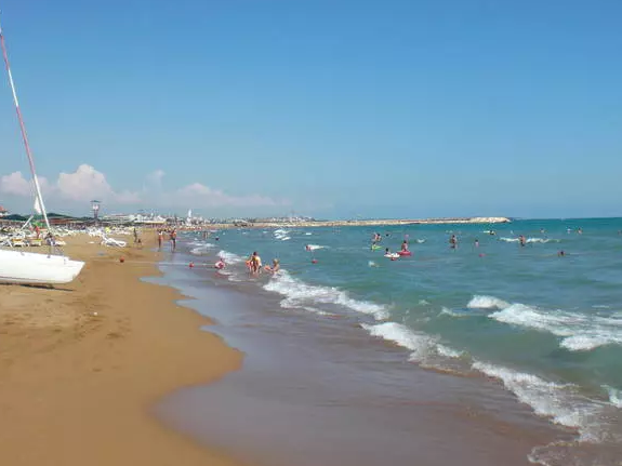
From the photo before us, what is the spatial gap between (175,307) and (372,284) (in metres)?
9.47

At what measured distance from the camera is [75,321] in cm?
1148

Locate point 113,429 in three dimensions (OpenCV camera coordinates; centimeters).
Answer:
(-248, 247, 625)

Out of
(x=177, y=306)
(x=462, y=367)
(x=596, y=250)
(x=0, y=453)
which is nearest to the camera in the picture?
(x=0, y=453)

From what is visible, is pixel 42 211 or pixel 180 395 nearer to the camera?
pixel 180 395

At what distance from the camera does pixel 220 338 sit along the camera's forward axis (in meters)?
12.2

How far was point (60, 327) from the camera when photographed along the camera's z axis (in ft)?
35.2

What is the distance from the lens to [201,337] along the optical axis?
39.7 ft

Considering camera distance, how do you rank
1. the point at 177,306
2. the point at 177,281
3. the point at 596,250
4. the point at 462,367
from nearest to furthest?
1. the point at 462,367
2. the point at 177,306
3. the point at 177,281
4. the point at 596,250

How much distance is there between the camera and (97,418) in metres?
6.53

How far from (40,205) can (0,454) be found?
47.3 feet

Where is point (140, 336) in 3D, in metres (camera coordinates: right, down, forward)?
(-3.89, 2.37, 11.38)

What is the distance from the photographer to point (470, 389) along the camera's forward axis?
8.42 metres

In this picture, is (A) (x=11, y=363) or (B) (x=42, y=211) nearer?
(A) (x=11, y=363)

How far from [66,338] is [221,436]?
520 cm

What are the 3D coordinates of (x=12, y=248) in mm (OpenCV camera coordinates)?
(-19630, 1012, 33067)

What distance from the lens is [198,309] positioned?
16.5 meters

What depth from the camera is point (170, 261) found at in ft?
125

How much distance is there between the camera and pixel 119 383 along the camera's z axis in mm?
8072

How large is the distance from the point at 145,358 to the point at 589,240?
6317cm

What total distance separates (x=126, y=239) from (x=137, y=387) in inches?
2588

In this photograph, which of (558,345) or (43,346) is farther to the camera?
(558,345)

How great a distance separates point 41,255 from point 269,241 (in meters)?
60.9
